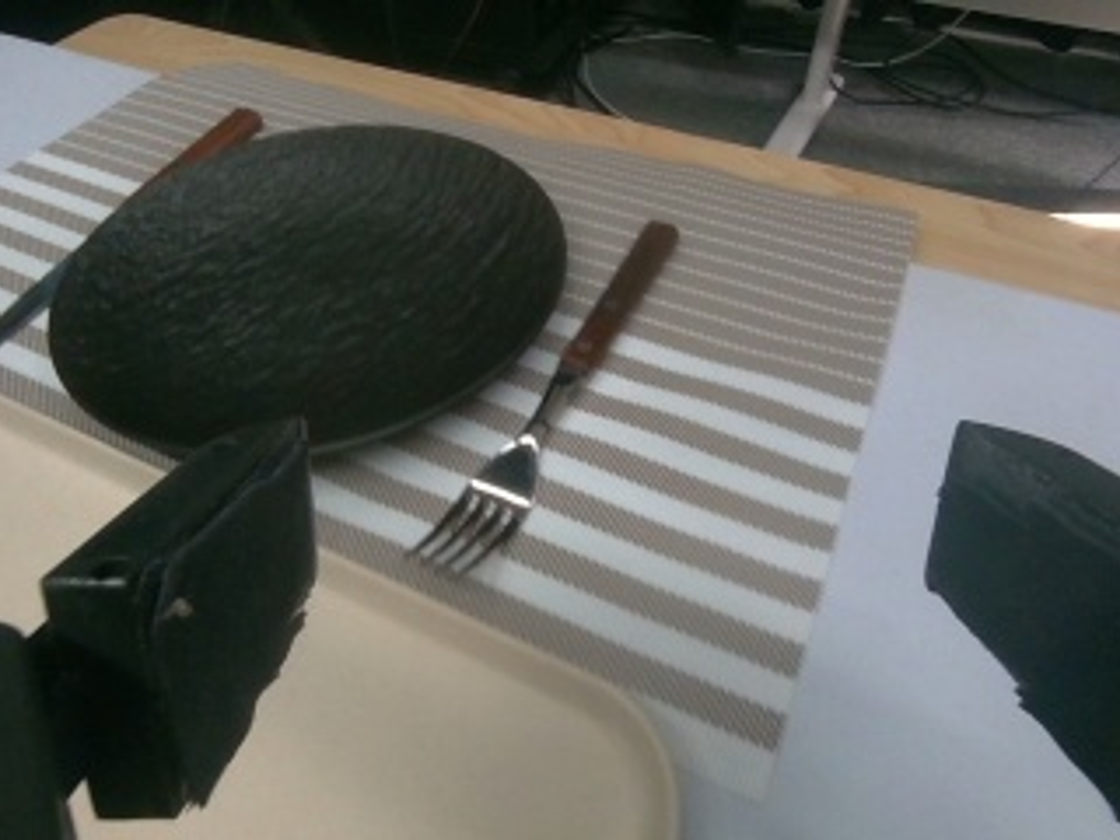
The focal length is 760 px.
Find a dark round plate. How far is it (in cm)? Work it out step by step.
Pixel: (316, 285)
Edges: (61, 288), (558, 288)
Apparent size = 558 - 61 = 497 px
Actual size ≈ 20.3 cm
Depth = focal length * actual size / apparent size = 760 * 20.3 / 497 = 31.0 cm
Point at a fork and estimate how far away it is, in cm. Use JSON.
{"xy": [481, 519], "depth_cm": 25.8}
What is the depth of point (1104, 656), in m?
0.069
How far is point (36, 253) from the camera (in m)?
0.360
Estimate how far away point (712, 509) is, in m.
0.259
